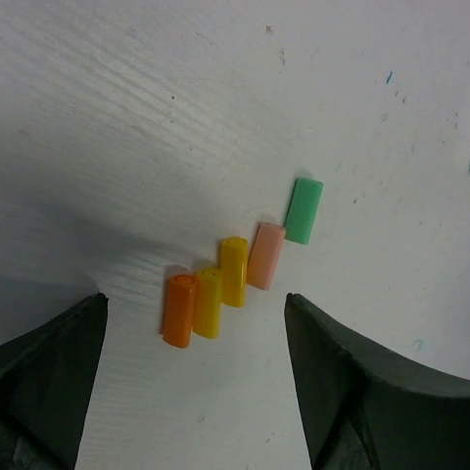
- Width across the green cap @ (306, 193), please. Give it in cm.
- 1.3 cm
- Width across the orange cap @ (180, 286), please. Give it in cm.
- 1.2 cm
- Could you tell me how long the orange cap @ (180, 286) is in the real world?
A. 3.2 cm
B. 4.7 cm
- A
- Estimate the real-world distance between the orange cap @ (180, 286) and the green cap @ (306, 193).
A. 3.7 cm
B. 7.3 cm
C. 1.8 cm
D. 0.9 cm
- B
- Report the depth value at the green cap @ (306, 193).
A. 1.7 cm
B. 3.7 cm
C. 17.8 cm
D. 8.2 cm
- C
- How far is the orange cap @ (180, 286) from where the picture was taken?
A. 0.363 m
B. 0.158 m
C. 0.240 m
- B
